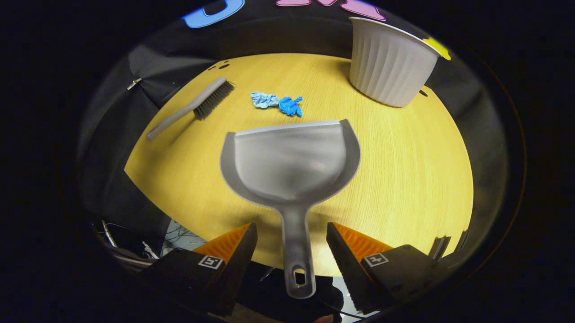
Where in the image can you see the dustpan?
(289,161)

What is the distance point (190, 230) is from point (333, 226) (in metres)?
0.242

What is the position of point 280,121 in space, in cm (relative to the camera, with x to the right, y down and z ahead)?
(-1.6, -9.4, 26.4)

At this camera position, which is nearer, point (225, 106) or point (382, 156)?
point (382, 156)

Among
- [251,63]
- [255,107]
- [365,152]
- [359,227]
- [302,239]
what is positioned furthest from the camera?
[251,63]

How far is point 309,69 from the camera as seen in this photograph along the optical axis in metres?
0.349

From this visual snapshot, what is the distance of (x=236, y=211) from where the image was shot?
0.661 ft

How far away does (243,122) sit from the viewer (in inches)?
10.78

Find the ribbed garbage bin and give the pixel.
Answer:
(388, 61)

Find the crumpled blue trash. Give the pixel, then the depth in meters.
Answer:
[290,106], 0.253 meters

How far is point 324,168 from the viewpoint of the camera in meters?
0.209

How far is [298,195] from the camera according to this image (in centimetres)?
19.4

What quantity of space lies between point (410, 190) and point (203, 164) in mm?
386

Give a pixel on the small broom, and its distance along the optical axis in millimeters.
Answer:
(191, 106), 247 millimeters

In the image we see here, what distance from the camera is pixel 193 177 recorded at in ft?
0.765

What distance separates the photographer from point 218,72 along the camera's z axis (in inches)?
17.04

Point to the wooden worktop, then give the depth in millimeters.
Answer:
(404, 179), 192 millimeters

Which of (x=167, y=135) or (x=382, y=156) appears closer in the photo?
(x=382, y=156)

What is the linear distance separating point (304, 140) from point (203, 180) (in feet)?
0.642

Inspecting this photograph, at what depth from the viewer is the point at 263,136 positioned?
239 mm

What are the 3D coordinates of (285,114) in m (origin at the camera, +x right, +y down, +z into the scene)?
(-0.006, -0.114, 0.271)

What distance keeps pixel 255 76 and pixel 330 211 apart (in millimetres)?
452
